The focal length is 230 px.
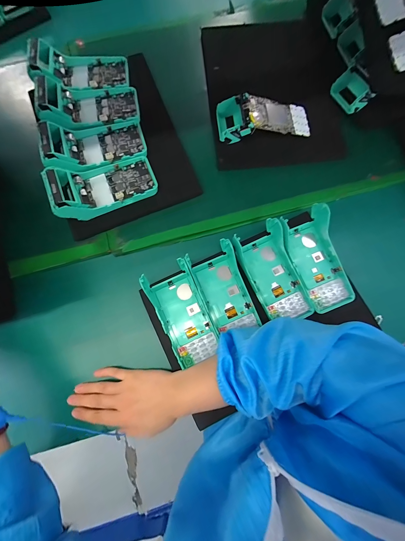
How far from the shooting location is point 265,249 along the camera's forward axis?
16.44 inches

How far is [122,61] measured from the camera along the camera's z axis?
0.462 meters

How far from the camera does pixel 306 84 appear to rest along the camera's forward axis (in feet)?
1.636

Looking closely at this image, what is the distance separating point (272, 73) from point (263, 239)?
42.5 cm

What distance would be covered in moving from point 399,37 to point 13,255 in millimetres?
764

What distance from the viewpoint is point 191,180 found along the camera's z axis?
1.411 feet

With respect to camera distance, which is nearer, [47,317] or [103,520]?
[47,317]

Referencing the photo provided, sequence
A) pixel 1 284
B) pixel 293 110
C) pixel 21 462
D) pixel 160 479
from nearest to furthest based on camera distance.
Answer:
pixel 21 462, pixel 1 284, pixel 293 110, pixel 160 479

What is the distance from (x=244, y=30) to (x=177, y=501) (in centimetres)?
87.1

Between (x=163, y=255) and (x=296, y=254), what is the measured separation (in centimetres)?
30.8

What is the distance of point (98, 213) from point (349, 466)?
1.503ft

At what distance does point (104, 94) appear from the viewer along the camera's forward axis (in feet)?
1.470

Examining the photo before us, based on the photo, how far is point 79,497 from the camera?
1027mm

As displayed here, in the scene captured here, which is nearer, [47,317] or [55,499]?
[55,499]

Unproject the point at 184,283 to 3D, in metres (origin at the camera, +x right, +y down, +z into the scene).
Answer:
(-0.032, 0.023, 0.403)

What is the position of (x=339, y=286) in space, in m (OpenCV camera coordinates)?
(0.235, 0.027, 0.395)

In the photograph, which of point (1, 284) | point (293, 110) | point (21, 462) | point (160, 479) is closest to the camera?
point (21, 462)

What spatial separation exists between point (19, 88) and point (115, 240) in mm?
448

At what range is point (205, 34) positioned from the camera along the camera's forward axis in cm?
49.9

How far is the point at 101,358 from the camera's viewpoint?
1.639 feet

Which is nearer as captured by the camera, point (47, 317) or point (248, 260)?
point (248, 260)

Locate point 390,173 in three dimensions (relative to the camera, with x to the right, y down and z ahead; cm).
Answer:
(34.9, -18.0, 42.9)

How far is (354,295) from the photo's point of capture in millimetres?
385
